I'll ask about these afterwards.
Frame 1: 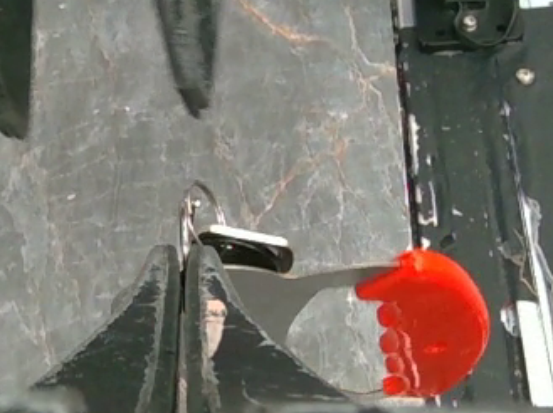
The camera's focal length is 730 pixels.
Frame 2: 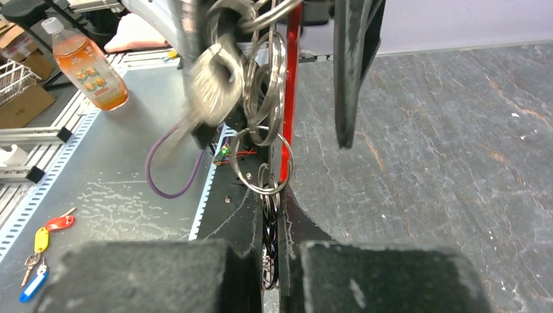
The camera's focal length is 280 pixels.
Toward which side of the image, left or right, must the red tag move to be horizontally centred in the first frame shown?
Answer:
Left
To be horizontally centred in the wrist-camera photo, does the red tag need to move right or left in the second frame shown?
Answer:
Right
